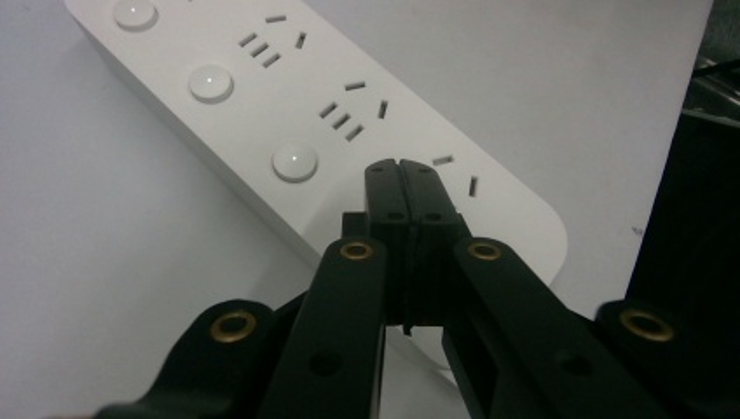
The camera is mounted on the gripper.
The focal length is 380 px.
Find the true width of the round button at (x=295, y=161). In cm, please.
1.4 centimeters
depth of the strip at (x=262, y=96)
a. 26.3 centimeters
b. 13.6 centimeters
b
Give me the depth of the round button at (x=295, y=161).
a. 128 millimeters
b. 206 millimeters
a
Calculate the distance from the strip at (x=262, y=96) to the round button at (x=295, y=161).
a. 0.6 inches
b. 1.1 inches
b
